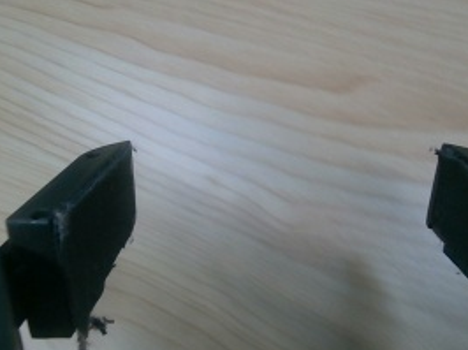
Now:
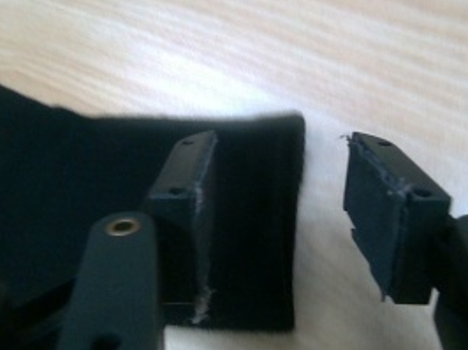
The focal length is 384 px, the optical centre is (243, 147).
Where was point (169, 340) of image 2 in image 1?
out of view
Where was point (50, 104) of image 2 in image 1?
out of view
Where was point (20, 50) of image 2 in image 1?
out of view
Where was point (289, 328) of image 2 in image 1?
out of view
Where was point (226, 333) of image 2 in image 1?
out of view
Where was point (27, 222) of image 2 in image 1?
out of view
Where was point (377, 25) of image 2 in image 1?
[108, 62]
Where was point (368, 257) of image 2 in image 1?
on the gripper
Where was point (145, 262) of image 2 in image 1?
on the gripper
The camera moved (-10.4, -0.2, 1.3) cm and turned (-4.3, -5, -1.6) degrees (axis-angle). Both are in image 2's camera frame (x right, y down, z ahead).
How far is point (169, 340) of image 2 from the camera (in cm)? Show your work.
Match in image 1: out of view, so can't triangulate
Estimated depth ≈ 11.7 cm
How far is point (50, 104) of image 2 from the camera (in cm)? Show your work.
Match in image 1: out of view, so can't triangulate
Estimated depth ≈ 16.8 cm
